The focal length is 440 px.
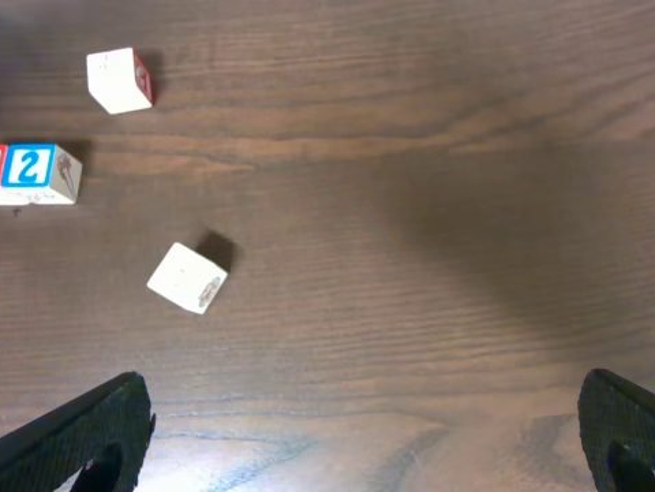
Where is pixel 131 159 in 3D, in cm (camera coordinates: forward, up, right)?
(31.8, 6.1, -13.6)

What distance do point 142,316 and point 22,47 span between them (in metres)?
0.231

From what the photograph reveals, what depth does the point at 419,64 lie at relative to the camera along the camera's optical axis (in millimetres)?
327

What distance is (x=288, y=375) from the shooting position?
0.907ft

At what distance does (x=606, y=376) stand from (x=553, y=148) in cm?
26.6

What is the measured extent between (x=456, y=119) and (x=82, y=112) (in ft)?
0.885

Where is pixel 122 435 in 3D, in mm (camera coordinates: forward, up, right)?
(92, -38, -41)

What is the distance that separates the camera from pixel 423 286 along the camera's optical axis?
286mm

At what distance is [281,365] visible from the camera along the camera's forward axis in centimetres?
27.8

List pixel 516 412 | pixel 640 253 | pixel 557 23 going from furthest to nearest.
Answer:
pixel 557 23, pixel 640 253, pixel 516 412

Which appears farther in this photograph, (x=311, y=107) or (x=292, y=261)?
(x=311, y=107)

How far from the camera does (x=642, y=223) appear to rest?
289 millimetres

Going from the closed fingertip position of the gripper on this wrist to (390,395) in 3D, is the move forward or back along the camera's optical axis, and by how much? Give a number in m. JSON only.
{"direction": "forward", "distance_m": 0.175}

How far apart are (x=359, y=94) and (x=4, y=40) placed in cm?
27.1

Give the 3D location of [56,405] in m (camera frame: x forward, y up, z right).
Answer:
(0.279, -0.097, -0.164)

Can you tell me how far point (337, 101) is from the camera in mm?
322

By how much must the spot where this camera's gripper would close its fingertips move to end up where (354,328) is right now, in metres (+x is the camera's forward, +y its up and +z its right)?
(0.186, -0.018, 0.011)

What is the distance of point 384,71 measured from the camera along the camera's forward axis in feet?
1.072

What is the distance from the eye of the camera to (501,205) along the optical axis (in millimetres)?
297

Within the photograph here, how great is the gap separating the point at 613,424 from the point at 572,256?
240 millimetres

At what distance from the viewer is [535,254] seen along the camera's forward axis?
11.31 inches

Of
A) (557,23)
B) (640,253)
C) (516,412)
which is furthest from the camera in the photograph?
(557,23)

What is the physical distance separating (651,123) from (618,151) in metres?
0.036

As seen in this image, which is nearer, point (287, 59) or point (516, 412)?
point (516, 412)

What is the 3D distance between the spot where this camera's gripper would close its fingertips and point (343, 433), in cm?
18.9

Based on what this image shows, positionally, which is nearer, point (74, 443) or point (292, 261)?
point (74, 443)

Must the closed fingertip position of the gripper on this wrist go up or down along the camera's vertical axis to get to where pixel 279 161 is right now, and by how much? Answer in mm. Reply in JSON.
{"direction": "up", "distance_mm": 93}
